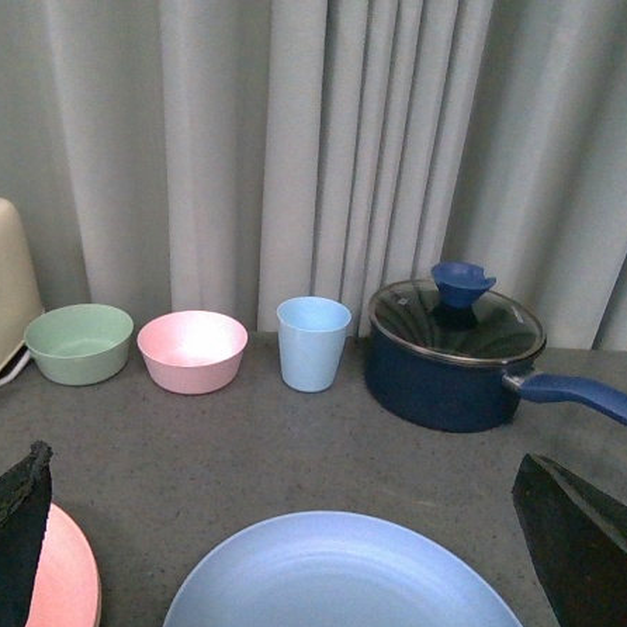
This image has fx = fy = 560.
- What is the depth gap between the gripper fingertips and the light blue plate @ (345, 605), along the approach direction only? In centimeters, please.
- 16.0 centimeters
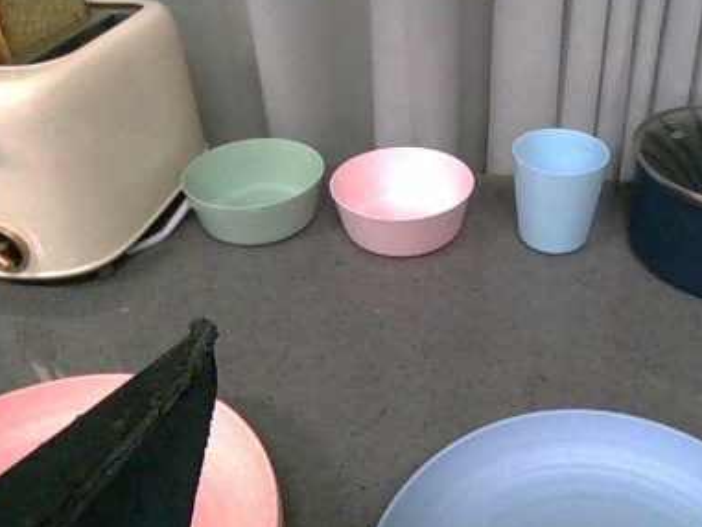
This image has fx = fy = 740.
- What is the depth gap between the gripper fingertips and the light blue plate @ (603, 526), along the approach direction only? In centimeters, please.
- 16.4 centimeters
